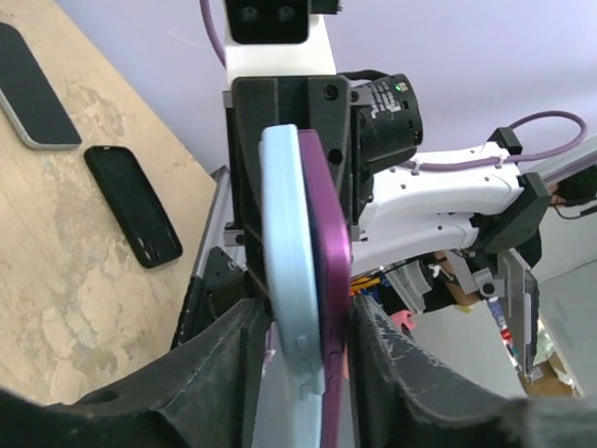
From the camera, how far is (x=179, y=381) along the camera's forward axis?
0.08 metres

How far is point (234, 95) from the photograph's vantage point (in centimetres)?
22.8

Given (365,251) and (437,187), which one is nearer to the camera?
(437,187)

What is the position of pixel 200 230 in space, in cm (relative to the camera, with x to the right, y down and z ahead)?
(-13.6, 1.0, 65.9)

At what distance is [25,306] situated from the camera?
0.38 m

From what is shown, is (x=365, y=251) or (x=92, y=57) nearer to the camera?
(x=365, y=251)

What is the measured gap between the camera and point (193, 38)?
0.67 metres

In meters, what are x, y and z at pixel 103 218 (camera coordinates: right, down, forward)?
(-0.206, -0.006, 0.503)

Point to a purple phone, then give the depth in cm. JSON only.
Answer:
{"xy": [331, 245], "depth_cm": 12.2}

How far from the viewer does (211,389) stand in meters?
0.09

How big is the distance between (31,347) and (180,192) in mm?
327

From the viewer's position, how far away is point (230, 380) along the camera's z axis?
10.3 cm

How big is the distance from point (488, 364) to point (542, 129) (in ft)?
7.49

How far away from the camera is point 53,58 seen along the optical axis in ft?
1.81

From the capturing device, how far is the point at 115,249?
49.6cm

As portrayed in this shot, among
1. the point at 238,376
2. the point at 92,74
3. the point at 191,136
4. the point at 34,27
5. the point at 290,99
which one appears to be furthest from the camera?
the point at 191,136

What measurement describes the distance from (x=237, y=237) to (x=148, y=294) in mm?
270

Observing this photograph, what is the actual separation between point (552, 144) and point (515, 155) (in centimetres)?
38.2

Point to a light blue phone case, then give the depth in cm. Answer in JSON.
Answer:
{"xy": [288, 235], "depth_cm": 12.1}
